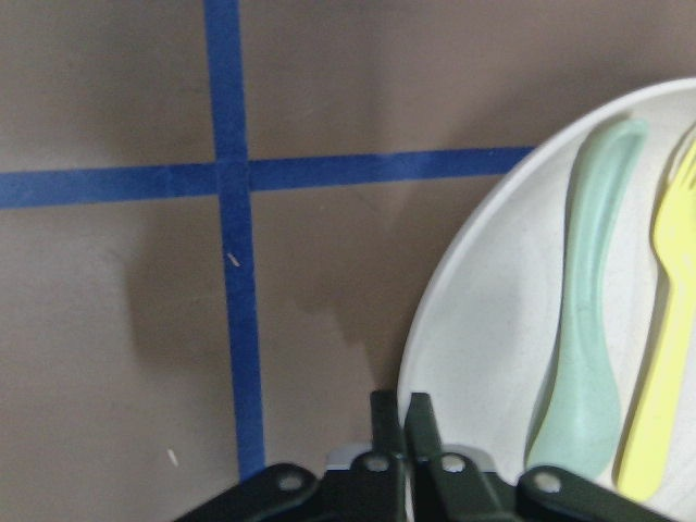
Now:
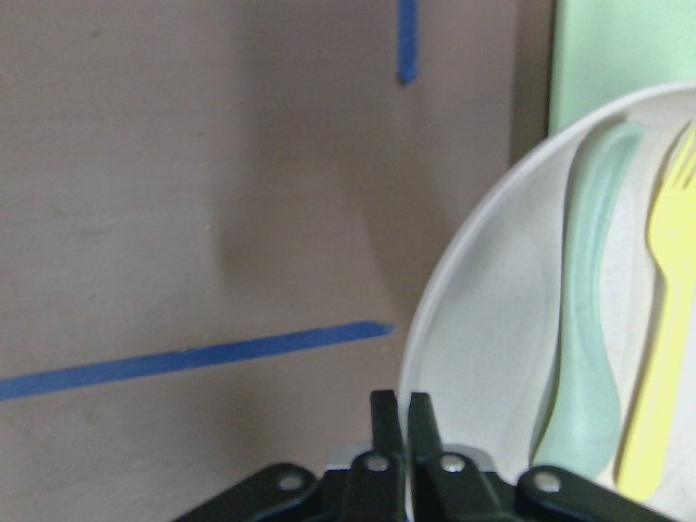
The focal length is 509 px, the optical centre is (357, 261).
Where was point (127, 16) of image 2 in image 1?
out of view
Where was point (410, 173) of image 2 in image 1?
out of view
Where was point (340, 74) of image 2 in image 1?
out of view
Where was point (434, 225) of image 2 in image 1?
out of view
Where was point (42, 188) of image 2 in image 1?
out of view
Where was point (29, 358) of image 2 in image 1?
[403, 128]
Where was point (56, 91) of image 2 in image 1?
out of view
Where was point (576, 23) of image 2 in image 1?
out of view
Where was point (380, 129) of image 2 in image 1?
out of view
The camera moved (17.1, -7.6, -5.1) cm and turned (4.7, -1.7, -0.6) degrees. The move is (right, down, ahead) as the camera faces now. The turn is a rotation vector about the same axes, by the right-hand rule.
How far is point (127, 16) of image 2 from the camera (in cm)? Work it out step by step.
In image 1: out of view, so can't triangulate
Depth by eye ~ 21.5 cm
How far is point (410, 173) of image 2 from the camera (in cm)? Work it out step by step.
In image 1: out of view, so can't triangulate
Depth by eye ~ 26.7 cm
